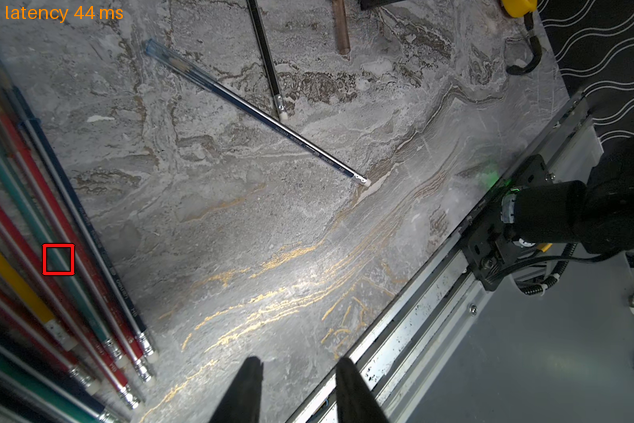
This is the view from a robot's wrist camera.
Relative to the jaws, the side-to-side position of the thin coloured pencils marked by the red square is 14.0 centimeters left.
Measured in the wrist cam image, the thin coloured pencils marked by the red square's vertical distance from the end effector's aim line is 0.2 centimeters up.
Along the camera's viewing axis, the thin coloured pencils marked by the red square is 15.3 centimeters out.
